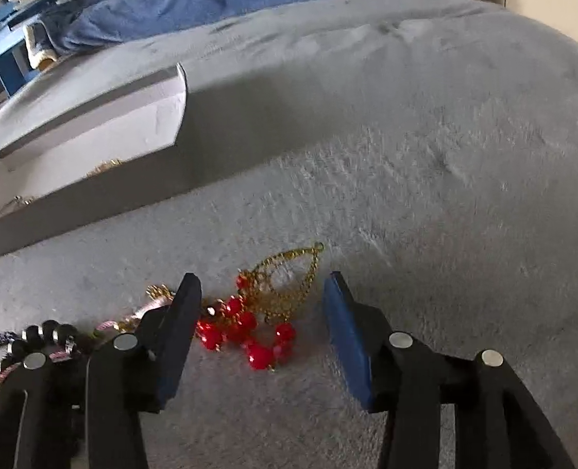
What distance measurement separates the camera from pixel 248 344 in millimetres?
120

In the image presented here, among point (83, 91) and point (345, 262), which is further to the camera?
point (83, 91)

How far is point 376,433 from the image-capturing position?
0.301 feet

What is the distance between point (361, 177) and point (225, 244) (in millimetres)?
86

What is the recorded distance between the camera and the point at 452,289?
122 mm

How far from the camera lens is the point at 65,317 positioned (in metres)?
0.14

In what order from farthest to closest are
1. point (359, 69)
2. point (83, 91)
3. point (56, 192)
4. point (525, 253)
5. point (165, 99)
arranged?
1. point (83, 91)
2. point (165, 99)
3. point (359, 69)
4. point (56, 192)
5. point (525, 253)

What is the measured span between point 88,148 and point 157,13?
788 mm

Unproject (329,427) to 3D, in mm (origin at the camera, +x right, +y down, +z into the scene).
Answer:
(16, 68, 96)

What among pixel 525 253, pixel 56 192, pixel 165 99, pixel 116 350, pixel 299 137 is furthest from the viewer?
pixel 165 99

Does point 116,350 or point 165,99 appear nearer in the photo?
point 116,350

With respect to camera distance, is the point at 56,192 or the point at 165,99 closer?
the point at 56,192

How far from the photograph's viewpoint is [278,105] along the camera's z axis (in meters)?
0.26

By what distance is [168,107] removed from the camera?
0.30 m

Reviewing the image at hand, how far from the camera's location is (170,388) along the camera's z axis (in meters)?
0.07

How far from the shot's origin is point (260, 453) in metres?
0.09

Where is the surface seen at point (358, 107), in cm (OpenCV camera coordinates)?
(5.7, -10.0, 23.5)

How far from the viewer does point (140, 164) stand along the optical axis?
175 millimetres

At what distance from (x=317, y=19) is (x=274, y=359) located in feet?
1.93

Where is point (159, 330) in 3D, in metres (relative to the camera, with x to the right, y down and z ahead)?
(-0.036, 0.028, 0.082)

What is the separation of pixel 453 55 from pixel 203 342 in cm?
37.6

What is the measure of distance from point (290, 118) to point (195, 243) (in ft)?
0.44

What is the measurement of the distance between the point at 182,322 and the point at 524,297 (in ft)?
0.45
